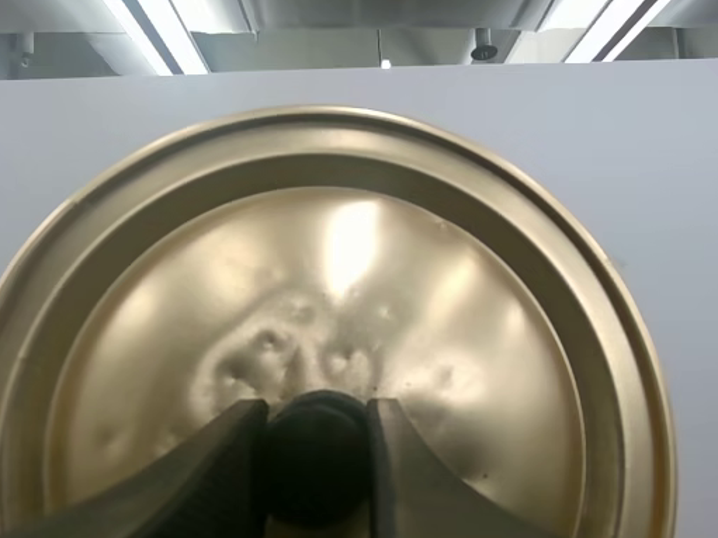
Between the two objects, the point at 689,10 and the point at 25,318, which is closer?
the point at 25,318

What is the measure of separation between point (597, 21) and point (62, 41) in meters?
2.82

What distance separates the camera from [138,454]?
0.487 feet

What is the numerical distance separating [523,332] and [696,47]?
3.08m

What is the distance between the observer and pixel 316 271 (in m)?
0.16

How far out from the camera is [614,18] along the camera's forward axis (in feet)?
8.26

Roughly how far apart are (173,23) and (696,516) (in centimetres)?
313.8

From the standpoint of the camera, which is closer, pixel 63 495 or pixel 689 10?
pixel 63 495

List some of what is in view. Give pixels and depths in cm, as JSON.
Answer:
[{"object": "round golden metal lid", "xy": [340, 274], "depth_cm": 16.4}]

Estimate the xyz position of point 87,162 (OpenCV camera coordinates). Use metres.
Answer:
(-0.212, -0.084, 0.436)

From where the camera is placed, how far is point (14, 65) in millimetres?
3066

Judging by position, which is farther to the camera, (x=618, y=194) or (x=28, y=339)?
(x=618, y=194)

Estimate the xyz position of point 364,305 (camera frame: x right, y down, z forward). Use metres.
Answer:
(0.002, 0.011, 0.161)

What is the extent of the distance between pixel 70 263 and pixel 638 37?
10.179 ft

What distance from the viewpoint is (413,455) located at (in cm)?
9.0

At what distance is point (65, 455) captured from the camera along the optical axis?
0.489 feet

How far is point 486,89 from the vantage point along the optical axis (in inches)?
17.73

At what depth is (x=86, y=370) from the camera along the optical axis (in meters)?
0.15
